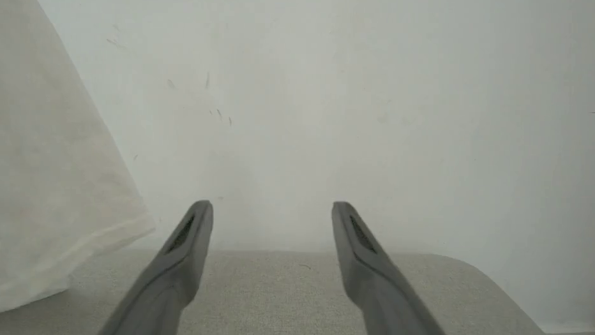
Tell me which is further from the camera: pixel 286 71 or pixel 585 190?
pixel 585 190

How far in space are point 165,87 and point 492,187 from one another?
24.42 inches

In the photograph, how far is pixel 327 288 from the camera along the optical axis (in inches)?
16.98

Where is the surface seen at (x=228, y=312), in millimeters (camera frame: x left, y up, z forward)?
(82, -173, 365)

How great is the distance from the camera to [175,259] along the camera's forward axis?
8.2cm

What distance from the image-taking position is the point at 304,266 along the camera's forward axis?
48.1cm

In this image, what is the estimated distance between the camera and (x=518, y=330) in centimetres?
39.6

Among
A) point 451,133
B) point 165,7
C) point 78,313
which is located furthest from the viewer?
point 451,133

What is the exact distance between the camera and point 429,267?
1.693 ft

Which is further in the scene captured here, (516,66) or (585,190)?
(585,190)

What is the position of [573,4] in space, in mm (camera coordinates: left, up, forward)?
(-425, 251, 495)

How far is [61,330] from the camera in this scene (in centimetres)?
31.6

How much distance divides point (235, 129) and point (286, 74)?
0.416 feet

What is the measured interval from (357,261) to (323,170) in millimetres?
500

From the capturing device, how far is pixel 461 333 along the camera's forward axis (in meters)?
0.38

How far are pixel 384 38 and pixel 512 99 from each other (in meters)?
0.25

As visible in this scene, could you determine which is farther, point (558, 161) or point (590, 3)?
point (558, 161)

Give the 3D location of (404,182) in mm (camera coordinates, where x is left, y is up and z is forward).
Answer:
(-198, -29, 601)

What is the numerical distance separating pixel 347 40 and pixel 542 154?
0.41m

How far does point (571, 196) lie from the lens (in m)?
0.63

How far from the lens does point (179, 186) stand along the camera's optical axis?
585 millimetres

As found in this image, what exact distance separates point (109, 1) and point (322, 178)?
0.46 metres

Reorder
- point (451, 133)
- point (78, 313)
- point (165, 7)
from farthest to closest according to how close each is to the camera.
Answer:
point (451, 133)
point (165, 7)
point (78, 313)
